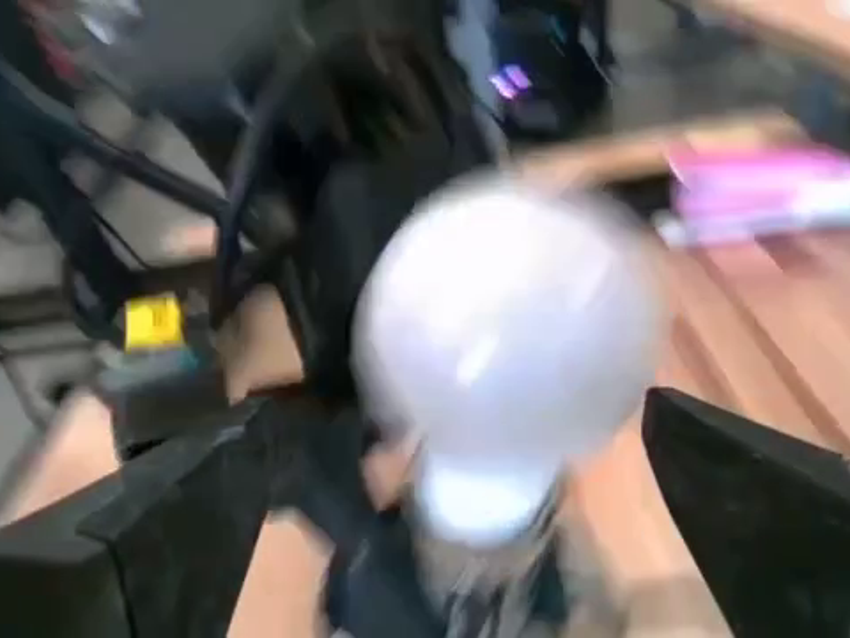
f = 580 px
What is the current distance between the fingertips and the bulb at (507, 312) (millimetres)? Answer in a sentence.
The straight-line distance between the gripper tips and the bulb at (507, 312) is 22 millimetres.
